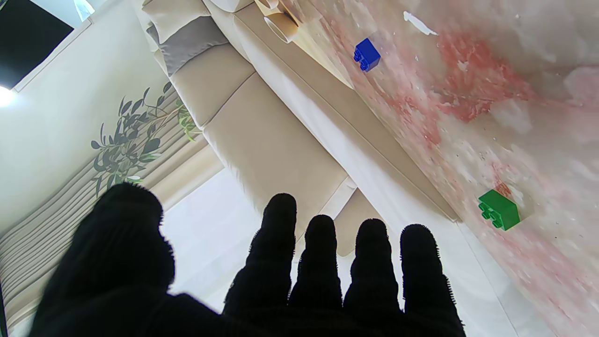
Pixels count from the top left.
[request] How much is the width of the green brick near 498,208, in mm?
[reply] 30 millimeters
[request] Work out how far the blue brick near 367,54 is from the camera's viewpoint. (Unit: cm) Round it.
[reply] 34 centimeters
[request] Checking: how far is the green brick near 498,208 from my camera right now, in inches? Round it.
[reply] 11 inches
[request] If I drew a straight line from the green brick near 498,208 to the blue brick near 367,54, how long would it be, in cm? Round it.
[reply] 24 centimeters
